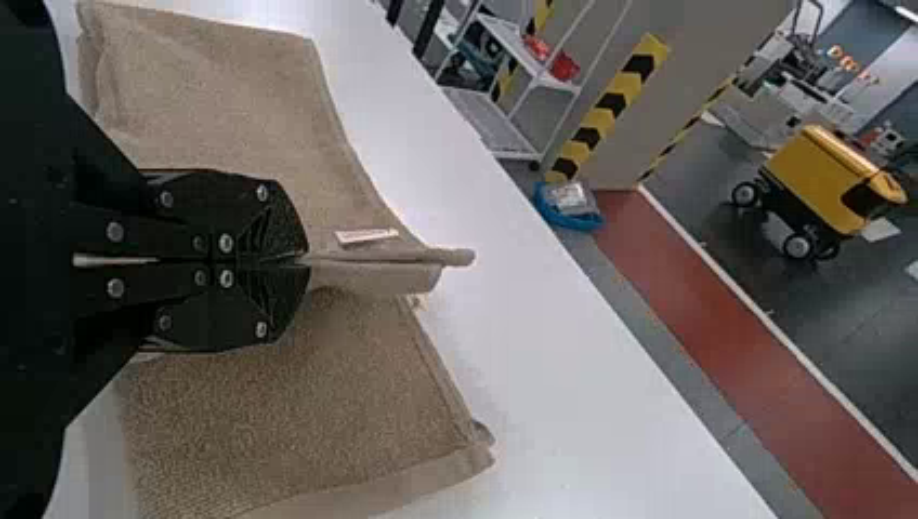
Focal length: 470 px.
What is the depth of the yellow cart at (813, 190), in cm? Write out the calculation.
Actual span ~ 73.5 cm
Edge pixels: (780, 152), (852, 235)
Span in pixels = sqrt((852 - 780)**2 + (235 - 152)**2) = 110 px
Distance from the camera = focal length * actual span / span in pixels = 470 * 73.5 / 110 = 314.0 cm
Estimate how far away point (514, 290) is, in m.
0.392
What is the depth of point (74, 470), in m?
0.189
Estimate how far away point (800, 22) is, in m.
7.617
